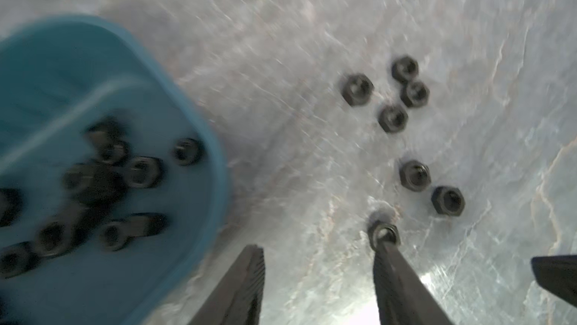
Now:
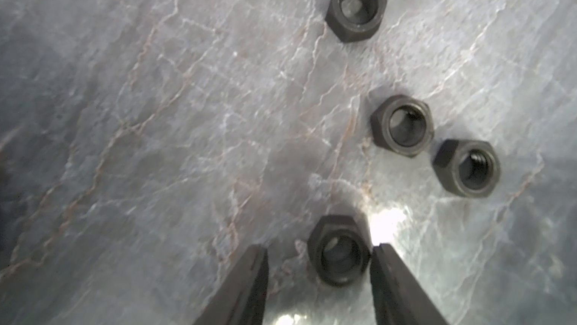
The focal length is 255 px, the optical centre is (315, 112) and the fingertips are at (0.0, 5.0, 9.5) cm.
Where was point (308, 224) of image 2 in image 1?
[367, 222]
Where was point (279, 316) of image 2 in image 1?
[350, 272]
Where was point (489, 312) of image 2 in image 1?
[465, 289]
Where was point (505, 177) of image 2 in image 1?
[470, 210]
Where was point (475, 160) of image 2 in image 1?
[452, 197]
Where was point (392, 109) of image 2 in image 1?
[411, 167]
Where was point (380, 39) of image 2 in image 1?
[404, 133]
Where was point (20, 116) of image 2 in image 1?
[240, 152]
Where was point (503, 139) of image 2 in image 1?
[468, 190]
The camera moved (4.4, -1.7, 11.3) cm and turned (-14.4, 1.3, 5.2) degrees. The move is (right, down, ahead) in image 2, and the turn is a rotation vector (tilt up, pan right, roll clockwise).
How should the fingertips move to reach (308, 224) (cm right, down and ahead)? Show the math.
In image 1: (367, 222)
Lens distortion: small
Without the rotation = (367, 222) rotated by (14.4, -1.3, -5.2) degrees = (364, 147)
Disparity in y = 147 - 224 = -77 px
Pixels from centre = 147 - 112 = 35 px
Depth = (focal length * move down - pixels from centre * move ahead) / disparity = (255 * (-1.7) - 35 * 11.3) / (-77) = (-433.5 - 395.5) / (-77) = -829 / (-77) = 10.8 cm
Right of the camera: about -0.3 cm
Down from the camera: about 4.4 cm
Offset = (right, down, depth) - fingertips = (-0.3, 4.4, 10.8) - (0.0, 5.0, 9.5) = (-0.3, -0.6, 1.3) cm
Between the fingers? maybe
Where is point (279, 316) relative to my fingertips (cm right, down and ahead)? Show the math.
In image 1: (350, 272)
Lens distortion: small
Without the rotation = (350, 272) rotated by (14.4, -1.3, -5.2) degrees = (351, 190)
Disparity in y = 190 - 316 = -126 px
Pixels from centre = 190 - 112 = 78 px
Depth = (focal length * move down - pixels from centre * move ahead) / disparity = (255 * (-1.7) - 78 * 11.3) / (-126) = (-433.5 - 881.4) / (-126) = -1314.9 / (-126) = 10.4 cm
Right of the camera: about -1.5 cm
Down from the camera: about 7.8 cm
Offset = (right, down, depth) - fingertips = (-1.5, 7.8, 10.4) - (0.0, 5.0, 9.5) = (-1.5, 2.8, 0.9) cm
Between the fingers? no
